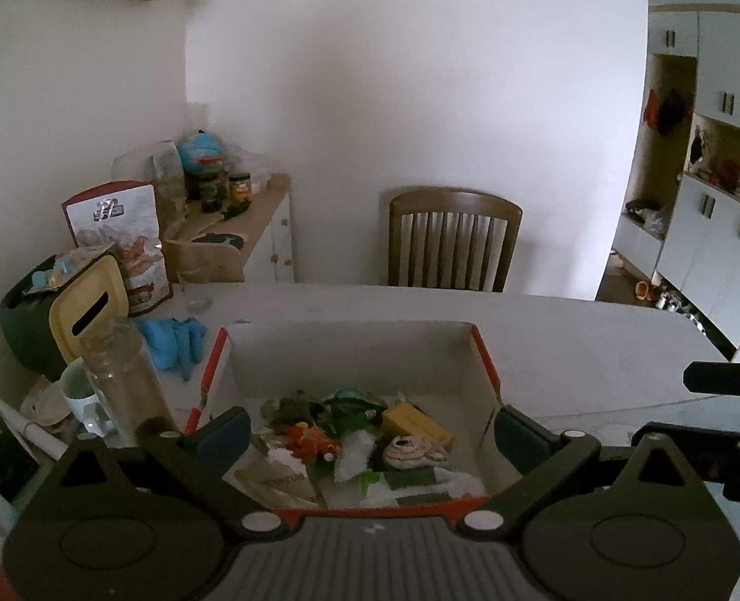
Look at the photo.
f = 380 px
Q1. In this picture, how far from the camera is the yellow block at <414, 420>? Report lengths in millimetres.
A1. 357 millimetres

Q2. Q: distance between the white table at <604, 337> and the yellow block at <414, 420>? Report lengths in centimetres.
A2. 42.3 centimetres

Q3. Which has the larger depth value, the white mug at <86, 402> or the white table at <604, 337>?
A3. the white table

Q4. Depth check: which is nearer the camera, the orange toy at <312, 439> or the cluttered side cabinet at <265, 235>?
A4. the orange toy

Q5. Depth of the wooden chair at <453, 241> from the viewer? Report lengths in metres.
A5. 1.248 metres

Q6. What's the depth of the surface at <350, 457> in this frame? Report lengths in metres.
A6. 0.337 metres

